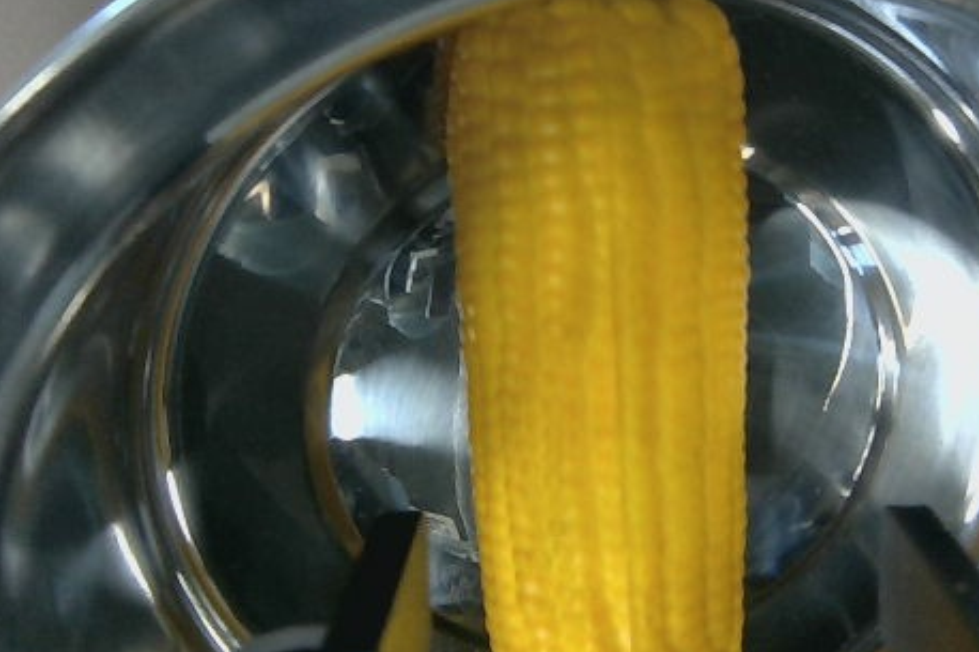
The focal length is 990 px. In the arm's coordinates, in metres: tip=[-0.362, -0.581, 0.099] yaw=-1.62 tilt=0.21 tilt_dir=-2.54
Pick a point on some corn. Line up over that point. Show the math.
Corn: pixel (597, 97)
Spot straight below the gripper: (641, 529)
Offset right in the picture: about -0.007 m
Offset up in the picture: about 0.073 m
Picture right, in the arm's axes = (cos(yaw), sin(yaw)) = (cos(-1.62), sin(-1.62)) = (-0.049, -0.999)
Picture up, in the arm's axes = (-sin(yaw), cos(yaw)) = (0.999, -0.049)
Move = offset right * picture right + offset up * picture up = -0.007 * (-0.049, -0.999) + 0.073 * (0.999, -0.049) = (0.073, 0.003) m
Target = tip + move = (-0.362, -0.581) + (0.073, 0.003) = (-0.289, -0.578) m
Length of the move = sqrt(0.073^2 + 0.003^2) = 0.073 m
Lined up before moving (within 0.02 m)? 0.073 >= 0.02, so no
